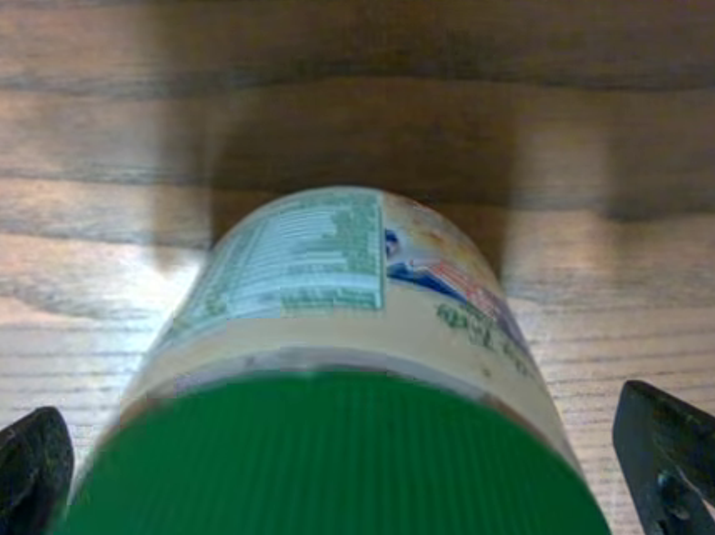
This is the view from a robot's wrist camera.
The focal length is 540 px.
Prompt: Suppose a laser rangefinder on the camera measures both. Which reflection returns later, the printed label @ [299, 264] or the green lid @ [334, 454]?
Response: the printed label

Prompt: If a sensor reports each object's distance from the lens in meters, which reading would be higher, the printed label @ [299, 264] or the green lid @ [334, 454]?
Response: the printed label

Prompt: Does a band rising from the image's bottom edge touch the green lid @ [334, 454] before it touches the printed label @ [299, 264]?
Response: yes

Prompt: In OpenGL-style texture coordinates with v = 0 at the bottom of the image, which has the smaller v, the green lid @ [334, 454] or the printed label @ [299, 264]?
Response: the green lid

